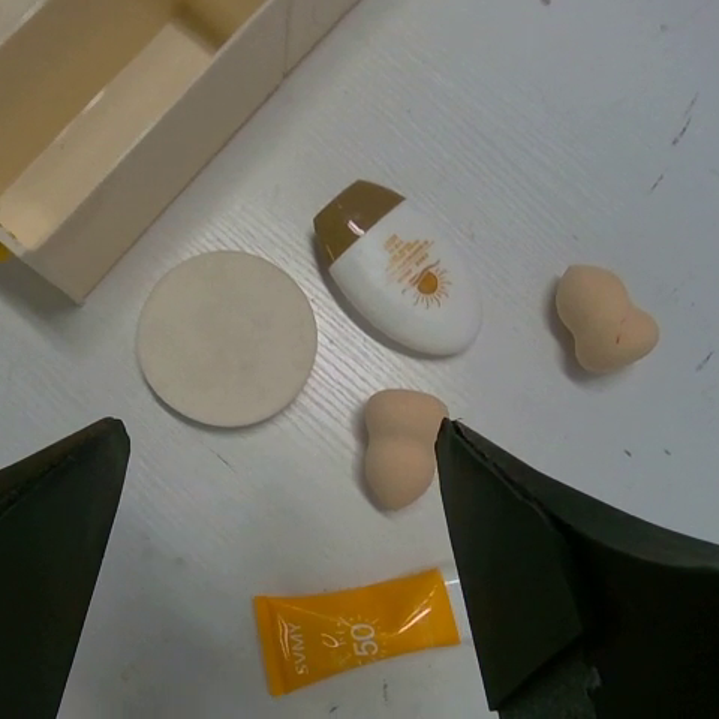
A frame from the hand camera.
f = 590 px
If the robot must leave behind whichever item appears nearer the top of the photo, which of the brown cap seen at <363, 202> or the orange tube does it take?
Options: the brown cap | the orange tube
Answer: the orange tube
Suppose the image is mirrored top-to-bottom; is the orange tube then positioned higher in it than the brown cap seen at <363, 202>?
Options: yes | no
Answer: yes
